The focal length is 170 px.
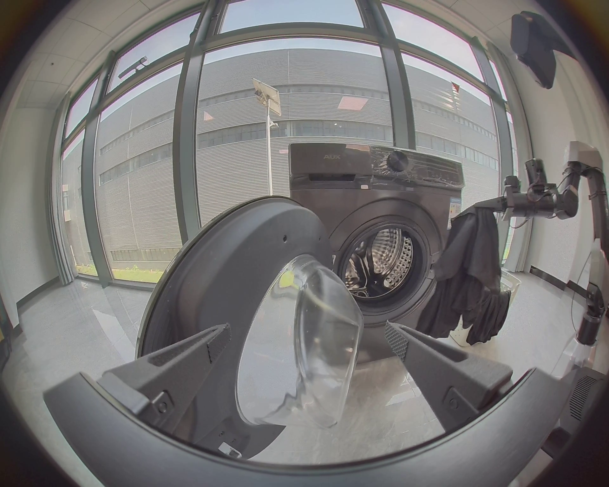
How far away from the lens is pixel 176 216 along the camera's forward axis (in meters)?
0.989

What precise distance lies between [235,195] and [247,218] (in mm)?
1032

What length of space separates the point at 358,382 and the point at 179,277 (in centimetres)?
75.5

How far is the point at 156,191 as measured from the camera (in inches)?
36.42

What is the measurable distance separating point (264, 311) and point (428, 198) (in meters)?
0.534

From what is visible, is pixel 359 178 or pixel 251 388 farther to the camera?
pixel 359 178

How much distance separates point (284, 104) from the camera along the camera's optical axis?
886 millimetres

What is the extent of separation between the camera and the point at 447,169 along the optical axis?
394 mm

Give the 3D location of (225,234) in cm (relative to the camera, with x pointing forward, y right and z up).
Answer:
(12.7, -6.5, 0.8)

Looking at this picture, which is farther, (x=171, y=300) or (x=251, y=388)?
(x=251, y=388)

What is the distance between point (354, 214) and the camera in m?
0.434

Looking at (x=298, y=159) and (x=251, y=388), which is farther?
(x=298, y=159)

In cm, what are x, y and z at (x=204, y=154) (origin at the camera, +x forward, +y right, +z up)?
(95.0, -70.1, 61.9)

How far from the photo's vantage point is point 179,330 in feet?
0.298

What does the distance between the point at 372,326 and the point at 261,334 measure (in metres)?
0.531

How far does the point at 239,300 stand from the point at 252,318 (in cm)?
2.9

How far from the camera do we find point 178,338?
0.297 ft

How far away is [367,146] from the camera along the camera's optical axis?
0.383 m

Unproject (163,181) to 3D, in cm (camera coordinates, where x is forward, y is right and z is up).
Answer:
(90.3, -100.6, 43.9)

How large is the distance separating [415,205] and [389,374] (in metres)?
0.682

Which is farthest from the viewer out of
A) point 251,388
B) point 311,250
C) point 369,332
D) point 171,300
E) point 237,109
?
point 237,109

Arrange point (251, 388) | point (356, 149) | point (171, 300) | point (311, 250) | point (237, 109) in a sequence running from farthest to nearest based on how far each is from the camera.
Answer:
point (237, 109)
point (356, 149)
point (311, 250)
point (251, 388)
point (171, 300)

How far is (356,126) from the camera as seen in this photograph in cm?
93.3
